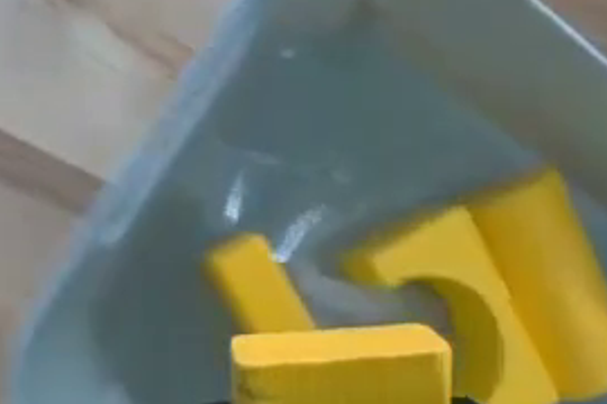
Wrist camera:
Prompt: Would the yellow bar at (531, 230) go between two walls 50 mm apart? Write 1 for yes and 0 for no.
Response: 1

